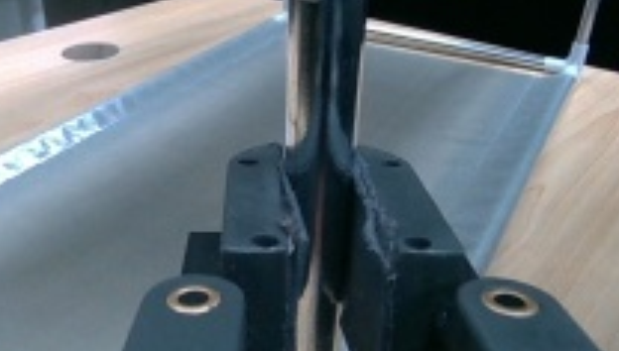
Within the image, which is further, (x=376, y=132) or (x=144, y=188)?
(x=376, y=132)

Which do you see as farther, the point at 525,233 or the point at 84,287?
the point at 525,233

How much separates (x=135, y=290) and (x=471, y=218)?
0.175 m

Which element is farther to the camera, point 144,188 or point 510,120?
point 510,120

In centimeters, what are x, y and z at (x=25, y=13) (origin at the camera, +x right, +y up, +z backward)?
(-80.0, 45.6, -174.2)

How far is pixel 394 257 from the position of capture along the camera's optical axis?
0.077m

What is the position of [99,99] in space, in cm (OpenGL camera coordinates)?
(-15.4, 5.6, -46.1)

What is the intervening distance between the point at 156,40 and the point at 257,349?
0.544 m

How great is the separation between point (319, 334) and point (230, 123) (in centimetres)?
34.1

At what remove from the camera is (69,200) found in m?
0.338

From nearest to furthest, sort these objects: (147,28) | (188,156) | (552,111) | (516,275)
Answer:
(516,275) → (188,156) → (552,111) → (147,28)

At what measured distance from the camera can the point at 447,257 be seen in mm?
77

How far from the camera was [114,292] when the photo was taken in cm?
27.5

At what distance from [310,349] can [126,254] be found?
0.218 meters

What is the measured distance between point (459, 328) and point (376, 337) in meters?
0.013

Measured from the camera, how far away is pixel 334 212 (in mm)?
97

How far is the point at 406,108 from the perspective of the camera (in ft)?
1.544

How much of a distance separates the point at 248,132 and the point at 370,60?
0.180 metres

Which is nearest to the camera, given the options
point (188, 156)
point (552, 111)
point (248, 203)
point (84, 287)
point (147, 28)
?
point (248, 203)

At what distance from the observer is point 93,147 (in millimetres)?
394

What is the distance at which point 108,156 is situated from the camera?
0.384m

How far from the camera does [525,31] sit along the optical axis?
1029 millimetres

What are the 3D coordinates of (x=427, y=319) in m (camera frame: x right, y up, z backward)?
(0.014, -0.017, -0.078)
